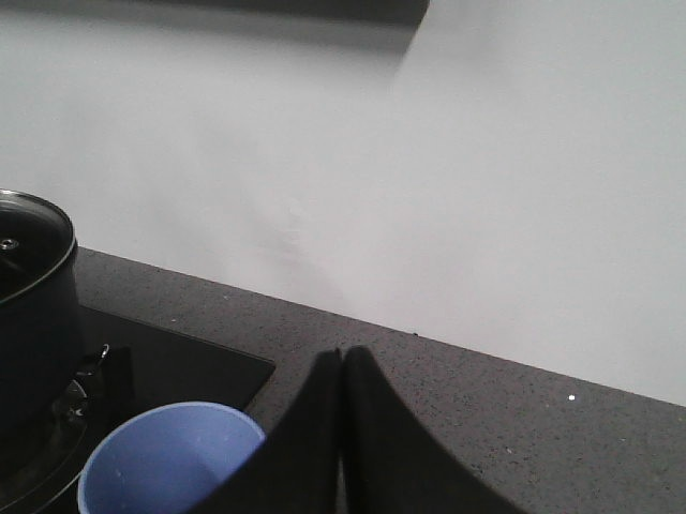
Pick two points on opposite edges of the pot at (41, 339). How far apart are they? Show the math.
True span ≈ 14.9 cm
Opposite edges: (41, 199), (41, 413)
Span in the image = 413 − 199 = 214 px
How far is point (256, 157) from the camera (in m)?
0.52
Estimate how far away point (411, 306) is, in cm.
51.9
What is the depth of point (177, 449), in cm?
27.9
